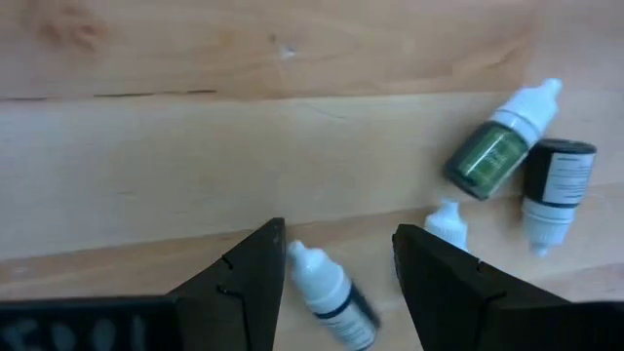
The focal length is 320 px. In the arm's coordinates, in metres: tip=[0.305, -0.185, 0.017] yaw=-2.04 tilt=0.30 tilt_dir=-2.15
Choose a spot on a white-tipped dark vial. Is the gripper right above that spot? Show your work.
White-tipped dark vial: pixel (330, 293)
Spot straight below the gripper: (335, 222)
Error right in the image ≈ -0.008 m
Error up in the image ≈ -0.018 m
Image right, in the arm's axes = (cos(yaw), sin(yaw)) = (cos(-2.04), sin(-2.04)) = (-0.452, -0.892)
Image up, in the arm's axes = (-sin(yaw), cos(yaw)) = (0.892, -0.452)
Move = error right * image right + error up * image up = -0.008 * (-0.452, -0.892) + (-0.018) * (0.892, -0.452) = (-0.012, 0.015) m
New position = tip + move = (0.305, -0.185) + (-0.012, 0.015) = (0.293, -0.170) m
Length of the move = sqrt((-0.012)^2 + 0.015^2) = 0.019 m
Lined up (within 0.02 m)? 0.019 < 0.02, so yes
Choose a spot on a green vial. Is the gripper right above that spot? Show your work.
Green vial: pixel (496, 143)
Spot straight below the gripper: (335, 222)
Error right in the image ≈ 0.051 m
Error up in the image ≈ 0.030 m
Image right, in the arm's axes = (cos(yaw), sin(yaw)) = (cos(-2.04), sin(-2.04)) = (-0.452, -0.892)
Image up, in the arm's axes = (-sin(yaw), cos(yaw)) = (0.892, -0.452)
Move = error right * image right + error up * image up = 0.051 * (-0.452, -0.892) + 0.030 * (0.892, -0.452) = (0.004, -0.059) m
New position = tip + move = (0.305, -0.185) + (0.004, -0.059) = (0.309, -0.244) m
Length of the move = sqrt(0.004^2 + (-0.059)^2) = 0.059 m
Lined up (within 0.02 m)? 0.059 >= 0.02, so no
